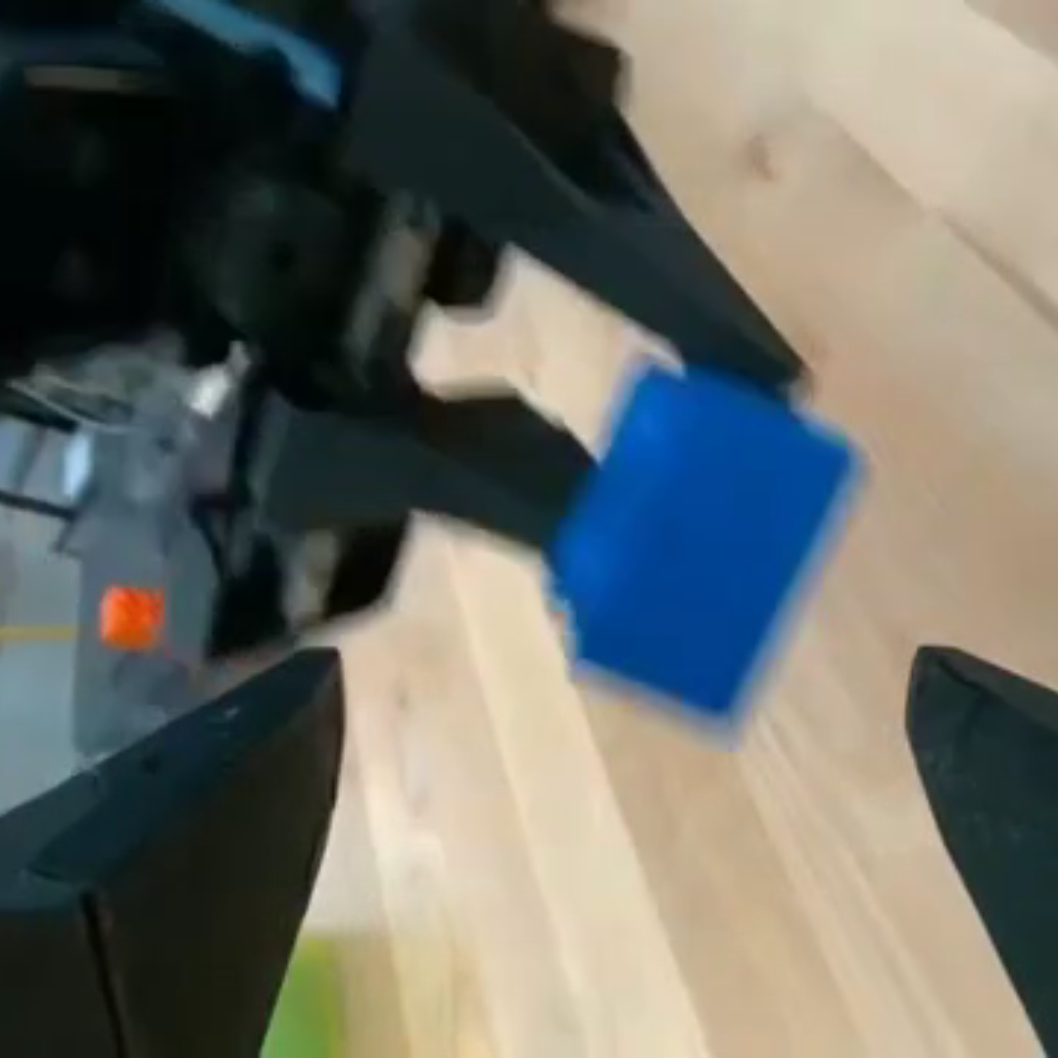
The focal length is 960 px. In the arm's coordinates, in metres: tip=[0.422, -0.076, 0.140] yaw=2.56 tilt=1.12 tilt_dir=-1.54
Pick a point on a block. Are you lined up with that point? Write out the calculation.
Block: at (703, 536)
Where the gripper would land if lowered straight down: (713, 725)
Gap right in the picture ≈ 0.006 m
Gap up in the picture ≈ 0.022 m
Picture right, in the arm's axes = (cos(yaw), sin(yaw)) = (cos(2.56), sin(2.56)) = (-0.836, 0.549)
Picture up, in the arm's axes = (-sin(yaw), cos(yaw)) = (-0.549, -0.836)
Move = gap right · picture right + gap up · picture up = 0.006 · (-0.836, 0.549) + 0.022 · (-0.549, -0.836) = (-0.017, -0.015) m
Goal = tip + move = (0.422, -0.076) + (-0.017, -0.015) = (0.405, -0.091) m
Length of the move = √((-0.017)² + (-0.015)²) = 0.023 m
Lined up (within 0.02 m)? 0.023 ≥ 0.02, so no
